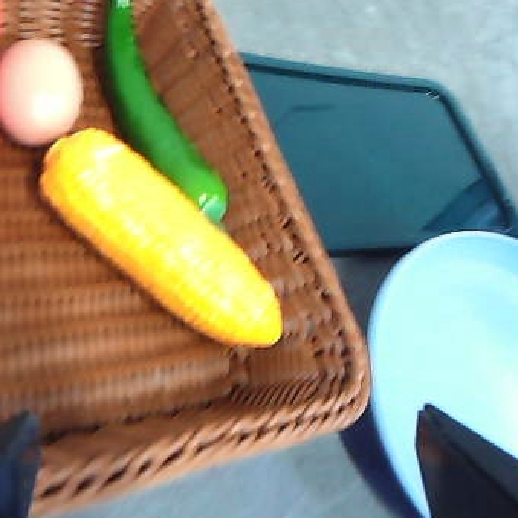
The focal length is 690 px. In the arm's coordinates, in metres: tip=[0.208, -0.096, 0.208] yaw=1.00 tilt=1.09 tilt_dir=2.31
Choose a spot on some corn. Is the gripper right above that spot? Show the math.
Corn: at (161, 237)
Where the gripper would land: below the image
Gap right in the image ≈ 0.027 m
Gap up in the image ≈ 0.153 m
Image right, in the arm's axes = (cos(yaw), sin(yaw)) = (cos(1.00), sin(1.00)) = (0.540, 0.841)
Image up, in the arm's axes = (-sin(yaw), cos(yaw)) = (-0.841, 0.540)
Move = gap right × image right + gap up × image up = 0.027 × (0.540, 0.841) + 0.153 × (-0.841, 0.540) = (-0.114, 0.105) m
New position = tip + move = (0.208, -0.096) + (-0.114, 0.105) = (0.094, 0.009) m
Length of the move = √((-0.114)² + 0.105²) = 0.155 m
Lined up (within 0.02 m)? 0.155 ≥ 0.02, so no
